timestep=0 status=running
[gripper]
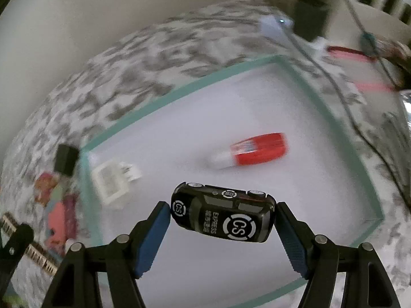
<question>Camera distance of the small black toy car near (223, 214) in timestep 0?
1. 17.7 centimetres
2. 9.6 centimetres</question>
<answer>2.</answer>
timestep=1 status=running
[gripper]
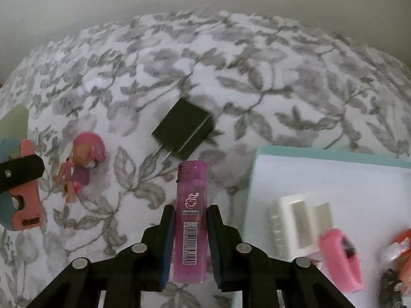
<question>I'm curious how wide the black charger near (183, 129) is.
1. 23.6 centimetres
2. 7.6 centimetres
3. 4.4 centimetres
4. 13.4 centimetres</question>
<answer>3.</answer>
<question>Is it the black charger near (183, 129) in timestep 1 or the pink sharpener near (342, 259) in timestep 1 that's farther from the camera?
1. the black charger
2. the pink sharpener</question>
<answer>1.</answer>
